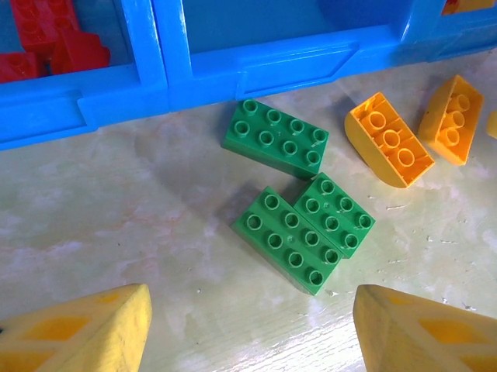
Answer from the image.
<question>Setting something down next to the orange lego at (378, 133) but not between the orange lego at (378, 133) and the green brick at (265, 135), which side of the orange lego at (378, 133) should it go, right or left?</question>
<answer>right</answer>
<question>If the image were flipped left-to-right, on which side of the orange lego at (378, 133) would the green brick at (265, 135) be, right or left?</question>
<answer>right</answer>
